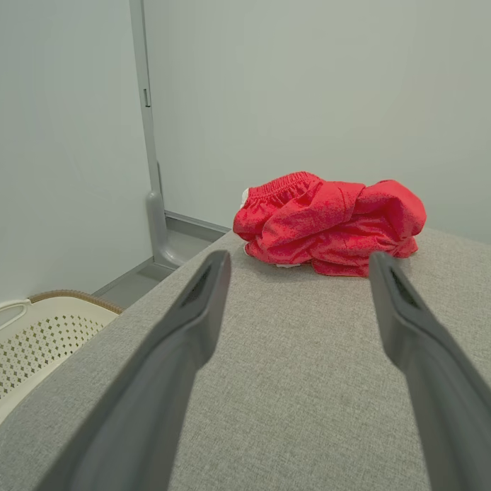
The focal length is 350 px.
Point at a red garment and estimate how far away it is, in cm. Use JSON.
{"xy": [313, 220], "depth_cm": 32.8}
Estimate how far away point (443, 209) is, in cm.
78.5
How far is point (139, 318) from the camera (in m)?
0.32
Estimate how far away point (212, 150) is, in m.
0.94
